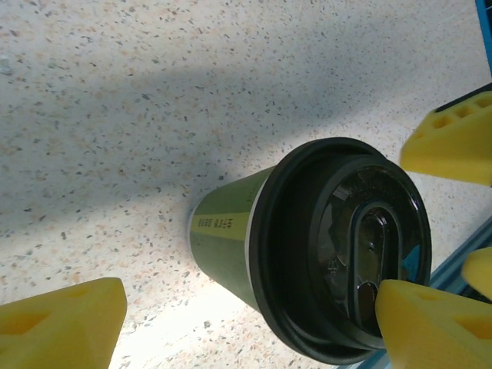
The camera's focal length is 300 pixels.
What up/down adjustment of the end effector, in its own frame, centers it on the black lid at (337, 246)?
Up by 0.6cm.

How far past the fingertips, in the pointing direction, is the black lid at (337, 246)?
1.6cm.

Robot, is the takeout coffee at (227, 242) under 7cm from your finger tips?
[a] No [b] Yes
b

The black lid at (337, 246) on the left side of the tool?
[a] No [b] Yes
a

